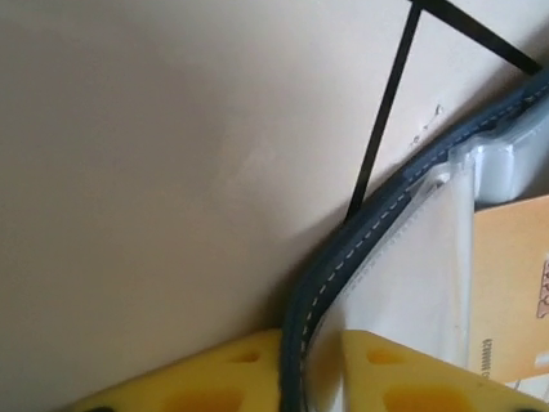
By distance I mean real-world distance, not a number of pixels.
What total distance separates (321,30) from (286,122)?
0.048 feet

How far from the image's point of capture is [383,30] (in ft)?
0.28

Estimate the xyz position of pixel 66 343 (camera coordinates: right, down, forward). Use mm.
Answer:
(-25, 17, 65)

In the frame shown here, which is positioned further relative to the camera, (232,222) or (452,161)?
(452,161)

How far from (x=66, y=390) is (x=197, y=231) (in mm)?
26

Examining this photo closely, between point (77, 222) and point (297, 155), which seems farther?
point (297, 155)

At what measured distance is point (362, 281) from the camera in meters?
0.10

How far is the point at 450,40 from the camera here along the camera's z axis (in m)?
0.10

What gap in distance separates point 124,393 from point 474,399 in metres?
0.05

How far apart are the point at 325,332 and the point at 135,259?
37 mm

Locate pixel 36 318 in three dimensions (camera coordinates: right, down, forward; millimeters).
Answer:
(-27, 13, 61)

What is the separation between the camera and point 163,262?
0.07 metres

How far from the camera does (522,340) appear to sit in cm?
15.3

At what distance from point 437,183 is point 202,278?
0.188 ft

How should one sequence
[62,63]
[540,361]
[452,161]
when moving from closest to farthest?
[62,63]
[452,161]
[540,361]

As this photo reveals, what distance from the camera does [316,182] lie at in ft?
0.28

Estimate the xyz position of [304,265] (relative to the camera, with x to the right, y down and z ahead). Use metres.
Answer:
(0.006, 0.011, 0.093)

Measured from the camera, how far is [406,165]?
0.343 ft

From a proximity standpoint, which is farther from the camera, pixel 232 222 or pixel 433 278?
pixel 433 278

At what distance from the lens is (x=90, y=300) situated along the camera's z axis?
6.5cm

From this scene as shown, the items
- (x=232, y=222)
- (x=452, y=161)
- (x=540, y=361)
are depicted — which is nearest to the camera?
(x=232, y=222)

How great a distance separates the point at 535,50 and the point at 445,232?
0.198 feet

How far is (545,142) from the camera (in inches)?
4.78
